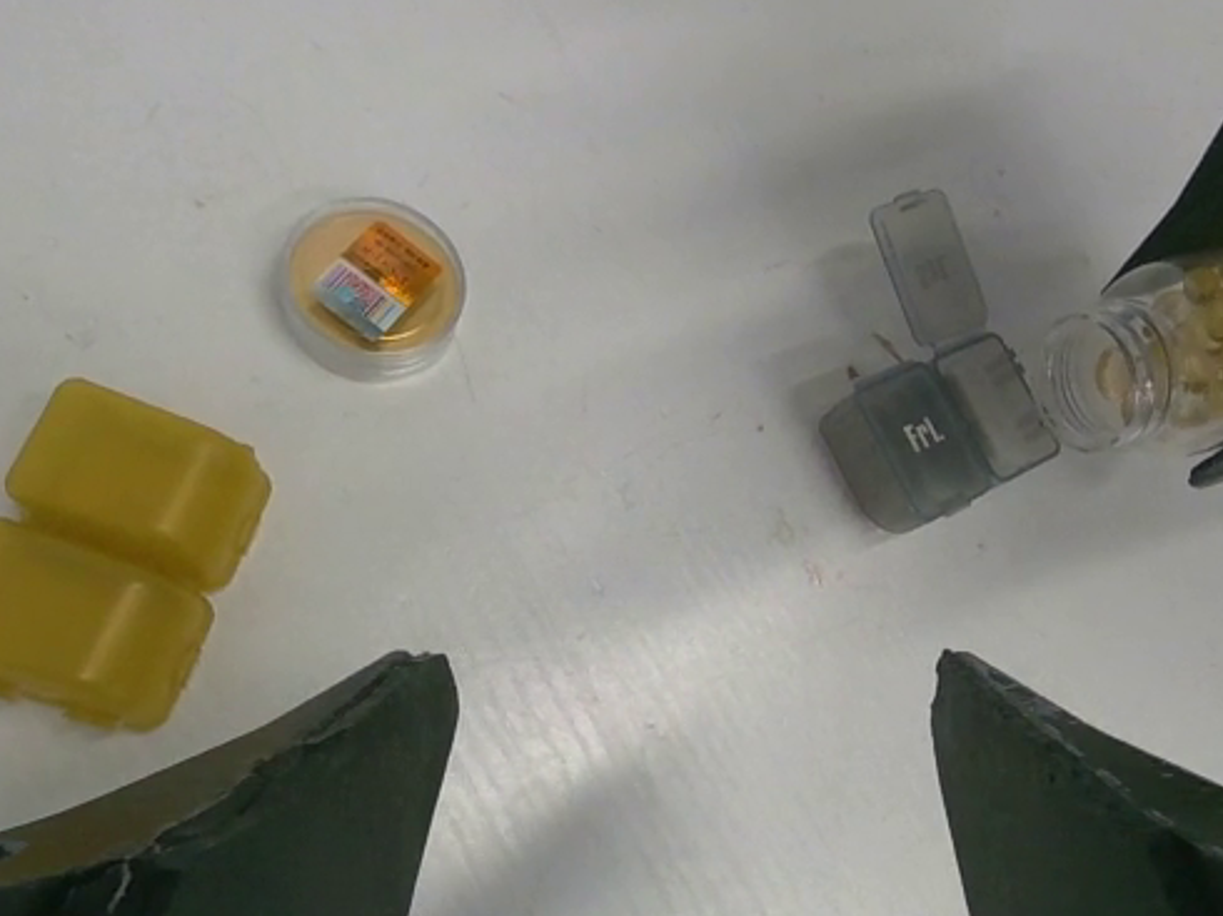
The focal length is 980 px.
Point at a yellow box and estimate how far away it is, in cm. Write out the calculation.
Location: (38, 615)
Edges: (38, 700), (93, 553)
Size in the image = √((93 − 38)² + (700 − 553)²) = 157 px
Real size ≈ 2.7 cm
Distance from the camera = focal length × real size ÷ size in the image = 980 × 2.7 ÷ 157 = 16.9 cm
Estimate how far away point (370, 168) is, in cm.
23.6
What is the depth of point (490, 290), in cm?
23.9
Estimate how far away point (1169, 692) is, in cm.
28.5
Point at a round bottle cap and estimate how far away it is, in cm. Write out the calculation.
Location: (370, 273)
Edges: (280, 290), (465, 290)
Size in the image = 465 − 280 = 185 px
Real size ≈ 4.0 cm
Distance from the camera = focal length × real size ÷ size in the image = 980 × 4.0 ÷ 185 = 21.2 cm
